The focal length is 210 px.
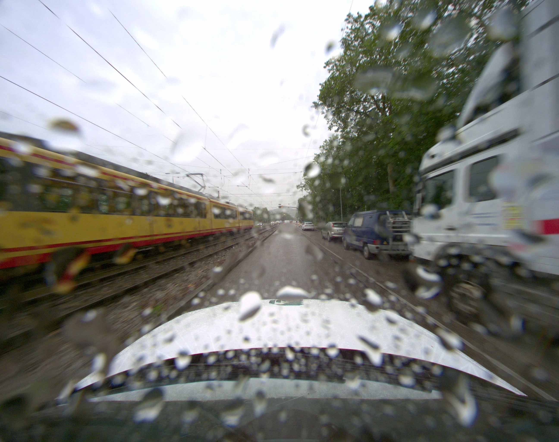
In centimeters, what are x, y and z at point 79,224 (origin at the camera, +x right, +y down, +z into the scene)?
(-595, 13, 610)

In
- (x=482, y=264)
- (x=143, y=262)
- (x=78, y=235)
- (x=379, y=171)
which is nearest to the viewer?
(x=482, y=264)

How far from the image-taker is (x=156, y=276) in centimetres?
564

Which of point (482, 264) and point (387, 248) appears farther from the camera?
point (387, 248)

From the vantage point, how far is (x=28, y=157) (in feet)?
16.7

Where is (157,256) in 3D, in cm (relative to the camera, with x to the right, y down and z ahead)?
(-546, 156, 909)

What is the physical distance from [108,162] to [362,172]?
69.0 ft

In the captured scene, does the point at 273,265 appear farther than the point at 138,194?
No

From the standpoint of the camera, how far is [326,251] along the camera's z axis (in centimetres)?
1049

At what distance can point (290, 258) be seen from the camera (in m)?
8.59

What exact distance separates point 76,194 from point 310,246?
397 inches

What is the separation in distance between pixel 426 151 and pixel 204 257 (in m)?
8.20

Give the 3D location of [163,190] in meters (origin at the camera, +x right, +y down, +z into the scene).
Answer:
(-6.00, -1.43, 10.43)

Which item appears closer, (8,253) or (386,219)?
(8,253)

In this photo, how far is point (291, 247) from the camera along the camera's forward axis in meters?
12.2

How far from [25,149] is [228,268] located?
5721mm

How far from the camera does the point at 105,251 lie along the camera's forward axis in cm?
702

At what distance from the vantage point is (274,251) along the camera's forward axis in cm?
1073

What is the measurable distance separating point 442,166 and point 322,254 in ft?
21.5

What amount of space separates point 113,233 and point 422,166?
9.35m

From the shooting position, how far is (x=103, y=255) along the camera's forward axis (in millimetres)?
7043

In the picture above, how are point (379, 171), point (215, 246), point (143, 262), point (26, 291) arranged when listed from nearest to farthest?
point (26, 291), point (143, 262), point (215, 246), point (379, 171)

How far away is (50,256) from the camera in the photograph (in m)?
5.41
